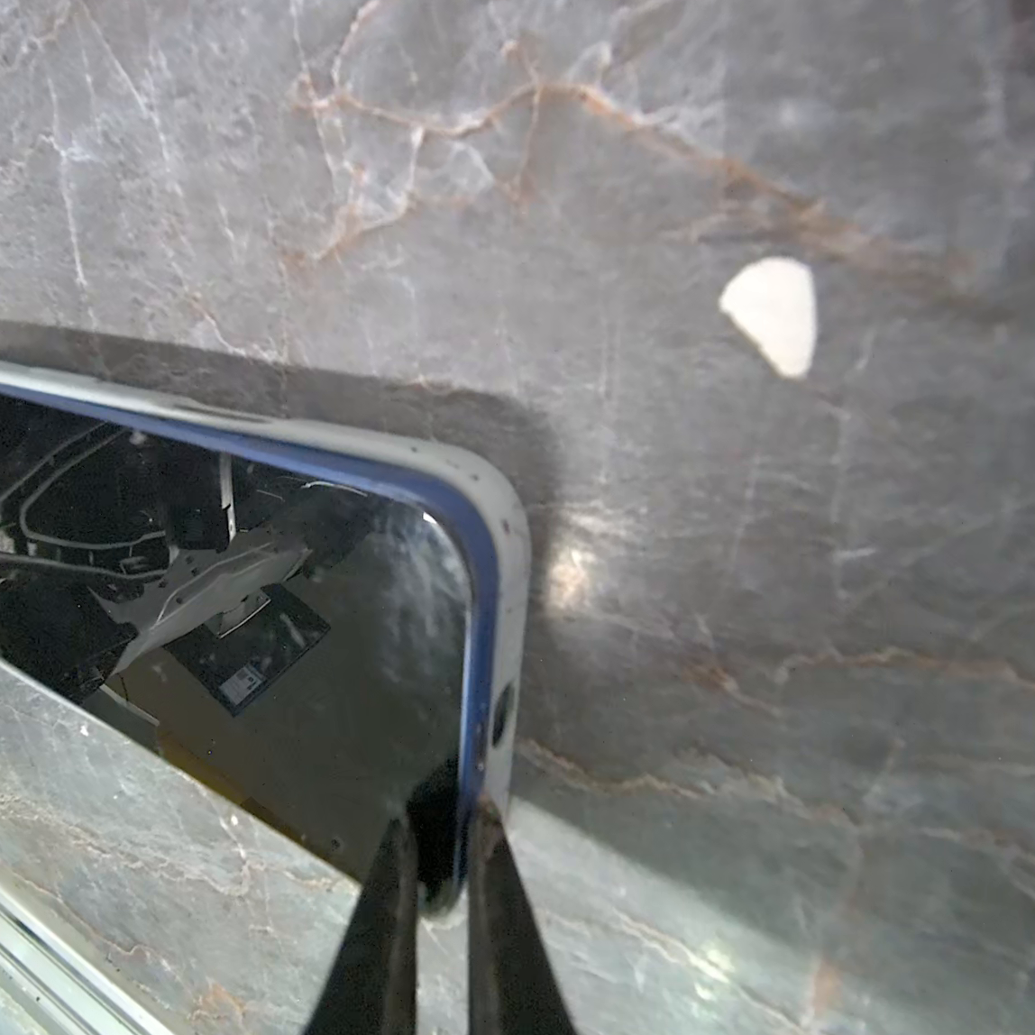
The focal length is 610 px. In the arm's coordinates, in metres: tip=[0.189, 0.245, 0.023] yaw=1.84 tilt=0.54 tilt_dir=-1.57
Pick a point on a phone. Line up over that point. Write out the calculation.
Phone: at (246, 581)
Where the gripper would land: (442, 841)
Error right in the picture ≈ -0.040 m
Error up in the picture ≈ 0.032 m
Picture right, in the arm's axes = (cos(yaw), sin(yaw)) = (cos(1.84), sin(1.84)) = (-0.266, 0.964)
Picture up, in the arm's axes = (-sin(yaw), cos(yaw)) = (-0.964, -0.266)
Move = error right × picture right + error up × picture up = -0.040 × (-0.266, 0.964) + 0.032 × (-0.964, -0.266) = (-0.020, -0.047) m
Target = tip + move = (0.189, 0.245) + (-0.020, -0.047) = (0.169, 0.198) m
Distance to move = √((-0.020)² + (-0.047)²) = 0.051 m
Lined up before the move (within 0.02 m)? 0.051 ≥ 0.02, so no
